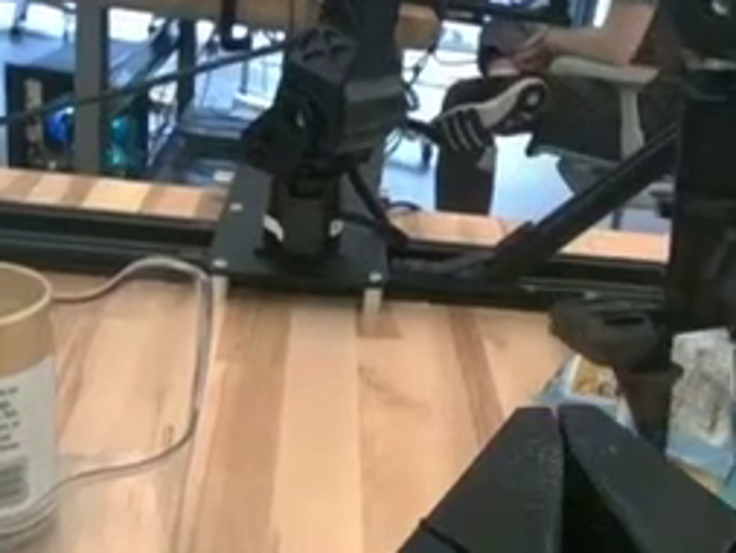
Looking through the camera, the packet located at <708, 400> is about 46.7 cm away.
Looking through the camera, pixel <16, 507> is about 41.8 cm away.
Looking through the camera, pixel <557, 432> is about 9.6 cm away.
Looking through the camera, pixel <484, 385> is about 59.8 cm away.
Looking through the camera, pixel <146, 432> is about 52.2 cm away.
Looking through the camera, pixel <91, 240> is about 71.2 cm away.
